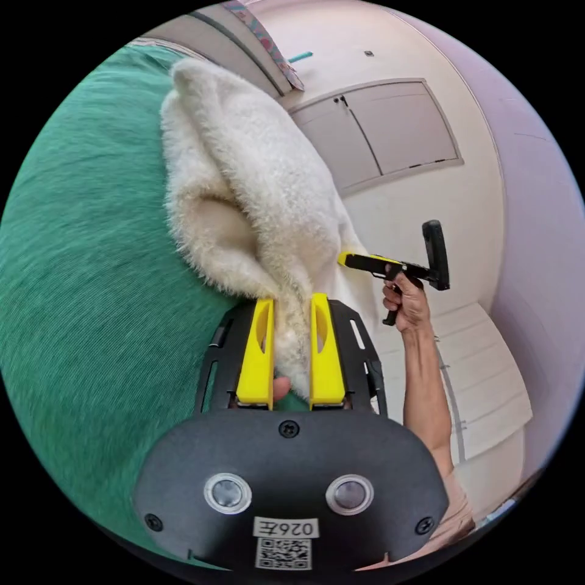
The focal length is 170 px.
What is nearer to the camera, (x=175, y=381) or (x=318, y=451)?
(x=318, y=451)

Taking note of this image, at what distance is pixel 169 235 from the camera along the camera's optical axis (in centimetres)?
8.1

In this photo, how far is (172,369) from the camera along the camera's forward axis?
6.4 centimetres

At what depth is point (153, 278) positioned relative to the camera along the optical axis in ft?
0.23

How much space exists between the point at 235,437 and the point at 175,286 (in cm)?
7.7

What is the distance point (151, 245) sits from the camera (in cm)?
7.0

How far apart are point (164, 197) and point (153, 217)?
1.9 centimetres

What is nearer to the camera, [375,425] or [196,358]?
[375,425]

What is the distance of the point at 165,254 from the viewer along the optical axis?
7.7cm

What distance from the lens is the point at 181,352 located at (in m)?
0.07

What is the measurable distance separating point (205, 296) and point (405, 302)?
0.892 ft

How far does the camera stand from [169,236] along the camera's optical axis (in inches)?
3.20

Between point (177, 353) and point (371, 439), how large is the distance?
0.291 ft

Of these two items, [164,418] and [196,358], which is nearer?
[164,418]

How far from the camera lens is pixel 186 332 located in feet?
0.25

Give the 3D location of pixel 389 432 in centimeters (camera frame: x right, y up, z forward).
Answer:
(3.2, -4.6, 4.3)

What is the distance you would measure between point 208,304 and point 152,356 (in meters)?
0.04

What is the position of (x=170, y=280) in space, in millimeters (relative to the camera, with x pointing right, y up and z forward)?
(-66, 10, 77)

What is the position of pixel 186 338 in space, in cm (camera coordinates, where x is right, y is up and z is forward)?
(-5.6, -2.0, 7.6)

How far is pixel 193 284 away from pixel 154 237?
3.5 cm

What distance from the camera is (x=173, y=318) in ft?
0.24
